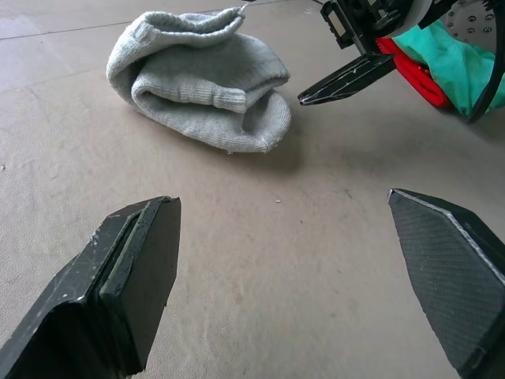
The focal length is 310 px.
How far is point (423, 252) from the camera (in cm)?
8.0
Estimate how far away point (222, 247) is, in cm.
16.7
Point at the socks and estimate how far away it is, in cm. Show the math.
Position in the image: (201, 80)
Edges: (110, 83), (289, 76)
Span in pixels = sqrt((289 - 110)^2 + (83 - 76)^2) = 179 px
True span ≈ 12.3 cm
Distance from the camera = focal length * true span / span in pixels = 310 * 12.3 / 179 = 21.3 cm
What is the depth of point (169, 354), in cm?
12.6
